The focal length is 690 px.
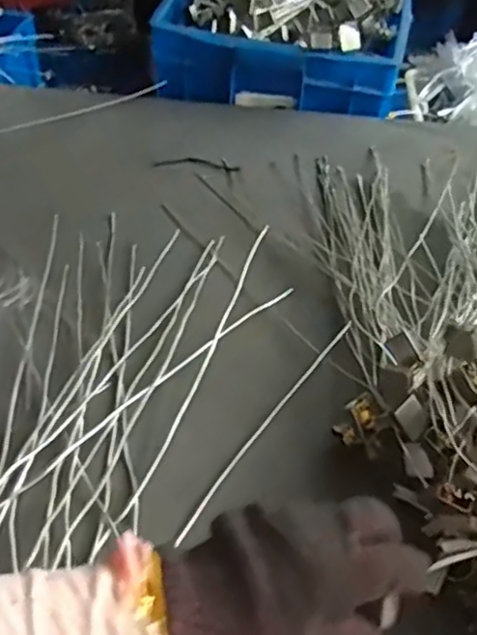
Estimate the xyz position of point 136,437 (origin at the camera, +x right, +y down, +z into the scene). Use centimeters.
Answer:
(-9.3, 11.0, 63.9)

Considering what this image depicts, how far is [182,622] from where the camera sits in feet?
1.17

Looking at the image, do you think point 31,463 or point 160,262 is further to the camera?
point 160,262

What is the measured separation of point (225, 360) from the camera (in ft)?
2.35

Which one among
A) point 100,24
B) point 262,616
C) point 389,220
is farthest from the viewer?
point 100,24

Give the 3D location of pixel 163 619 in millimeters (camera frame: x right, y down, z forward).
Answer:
(-38, 154, 359)

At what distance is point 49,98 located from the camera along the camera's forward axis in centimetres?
120.9

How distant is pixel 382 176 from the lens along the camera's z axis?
99.6cm

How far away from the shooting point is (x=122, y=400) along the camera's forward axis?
68.5 centimetres

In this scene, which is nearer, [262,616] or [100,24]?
[262,616]

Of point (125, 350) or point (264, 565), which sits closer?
point (264, 565)

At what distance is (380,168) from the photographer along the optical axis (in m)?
1.01

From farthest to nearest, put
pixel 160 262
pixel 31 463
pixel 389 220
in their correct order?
pixel 389 220
pixel 160 262
pixel 31 463

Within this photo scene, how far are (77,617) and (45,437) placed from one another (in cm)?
29.5

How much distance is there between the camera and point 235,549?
39.8cm

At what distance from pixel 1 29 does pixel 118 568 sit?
1.50 m

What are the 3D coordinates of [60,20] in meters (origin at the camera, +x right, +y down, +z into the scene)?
(-0.662, -1.104, 2.528)

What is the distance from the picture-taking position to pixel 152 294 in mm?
790

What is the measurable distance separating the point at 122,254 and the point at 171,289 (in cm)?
10.1

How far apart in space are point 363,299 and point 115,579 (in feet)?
1.49

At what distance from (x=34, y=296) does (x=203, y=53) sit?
585 mm

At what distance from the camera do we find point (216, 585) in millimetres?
387

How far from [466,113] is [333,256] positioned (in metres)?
0.71
